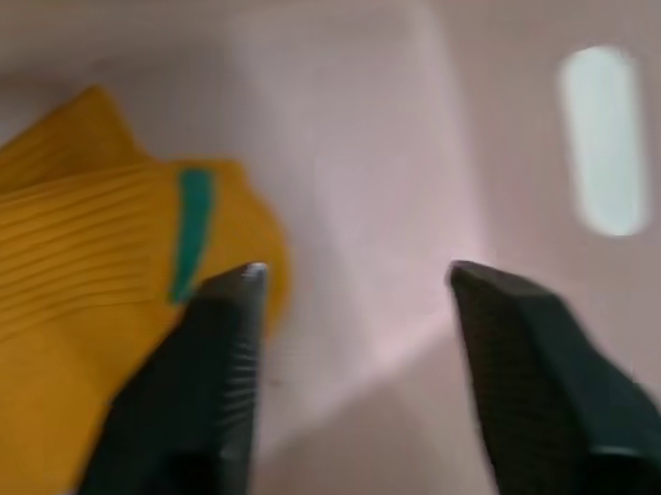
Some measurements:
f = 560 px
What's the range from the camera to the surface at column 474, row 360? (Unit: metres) 0.094 meters
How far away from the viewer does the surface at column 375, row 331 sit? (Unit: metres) 0.210 meters
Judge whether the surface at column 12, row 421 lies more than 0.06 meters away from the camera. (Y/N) Y
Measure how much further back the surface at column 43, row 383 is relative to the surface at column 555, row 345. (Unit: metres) 0.065 meters
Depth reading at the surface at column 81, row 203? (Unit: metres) 0.135 meters
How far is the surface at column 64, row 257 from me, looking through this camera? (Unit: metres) 0.134 meters
